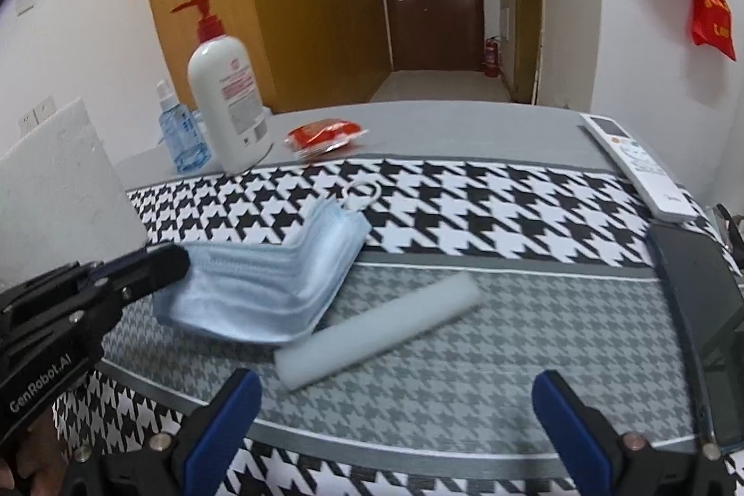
Held up as a printed transparency and seen from its printed side, which side of the remote would the white foam roll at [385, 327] be on, left or right?

left

Is it wrong to say that the white foam roll sits right of the remote from the camera's point of view?

yes

After mirroring the image left-to-right, which would appear higher, the remote or the white foam roll?

the remote

If the photo is rotated 90 degrees clockwise, which ends up farther right: the white foam roll or the remote?

the remote

